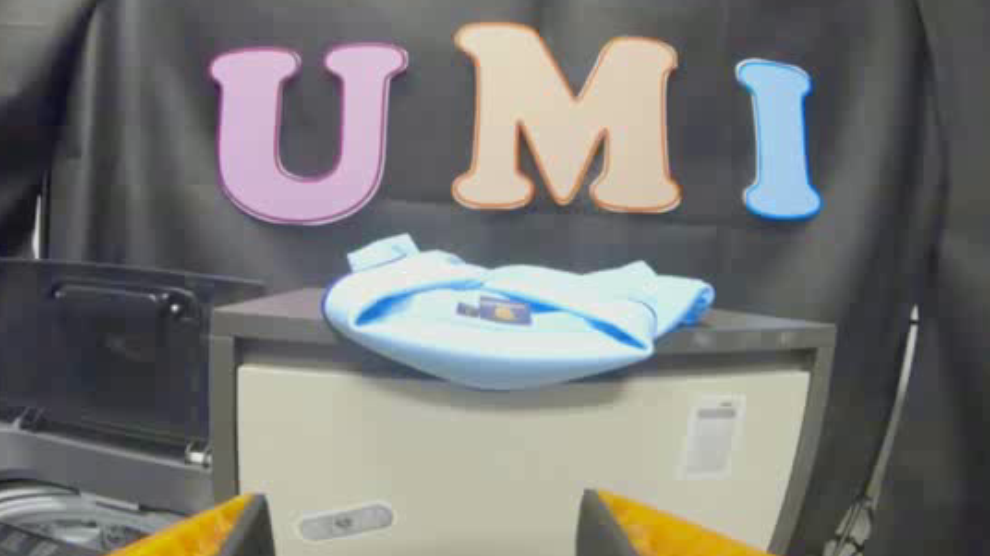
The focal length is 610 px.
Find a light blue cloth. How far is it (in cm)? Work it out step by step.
Position in the image: (590, 318)
Opposite edges: (324, 298), (658, 337)
Size in pixels = sqrt((658 - 324)^2 + (337 - 298)^2) = 336 px
Actual size ≈ 17.2 cm
Distance from the camera = focal length * actual size / size in pixels = 610 * 17.2 / 336 = 31.2 cm
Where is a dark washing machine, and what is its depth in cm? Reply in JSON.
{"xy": [47, 481], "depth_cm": 53.8}
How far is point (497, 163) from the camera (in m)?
0.83
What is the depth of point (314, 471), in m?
0.30
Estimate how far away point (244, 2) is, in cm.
85.3
